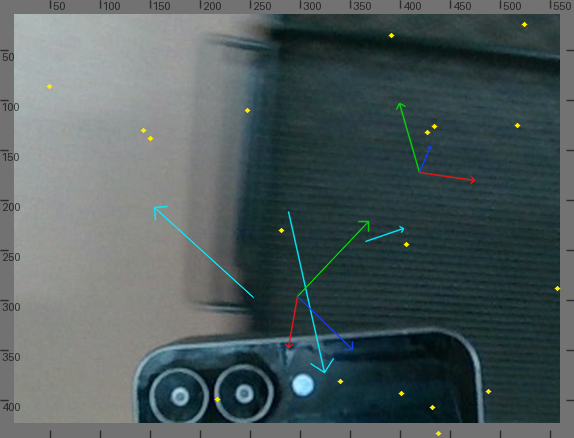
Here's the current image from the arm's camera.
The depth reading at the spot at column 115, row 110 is 35.1 cm.
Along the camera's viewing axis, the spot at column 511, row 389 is 36.8 cm out.
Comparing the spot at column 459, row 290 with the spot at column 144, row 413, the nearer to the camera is the spot at column 144, row 413.
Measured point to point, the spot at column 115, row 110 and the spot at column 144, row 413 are 23.8 cm apart.
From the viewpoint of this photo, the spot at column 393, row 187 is 35.1 cm away.
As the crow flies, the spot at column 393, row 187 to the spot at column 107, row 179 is 14.8 cm.
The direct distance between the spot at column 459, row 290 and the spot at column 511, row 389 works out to 6.9 cm.
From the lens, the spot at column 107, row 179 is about 35.6 cm away.
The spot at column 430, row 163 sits 35.0 cm from the camera.
